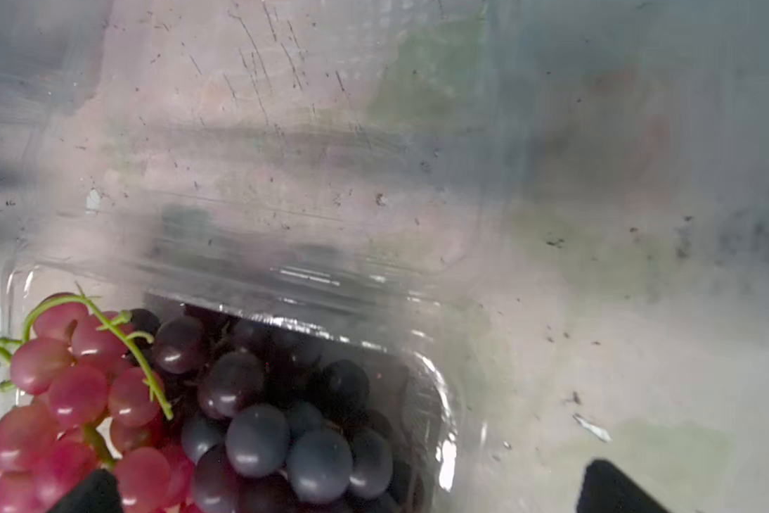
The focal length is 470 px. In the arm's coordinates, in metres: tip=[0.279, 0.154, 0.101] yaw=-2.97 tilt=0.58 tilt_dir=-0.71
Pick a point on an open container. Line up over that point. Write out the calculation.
Open container: at (439, 412)
Where the gripper would land: (429, 350)
Error right in the picture ~ 0.003 m
Error up in the picture ~ -0.021 m
Picture right, in the arm's axes = (cos(yaw), sin(yaw)) = (cos(-2.97), sin(-2.97)) = (-0.985, -0.171)
Picture up, in the arm's axes = (-sin(yaw), cos(yaw)) = (0.171, -0.985)
Move = error right * picture right + error up * picture up = 0.003 * (-0.985, -0.171) + (-0.021) * (0.171, -0.985) = (-0.007, 0.020) m
New position = tip + move = (0.279, 0.154) + (-0.007, 0.020) = (0.272, 0.174) m
Distance to move = sqrt((-0.007)**2 + 0.020**2) = 0.021 m
Lined up before the move (within 0.02 m)? 0.021 >= 0.02, so no
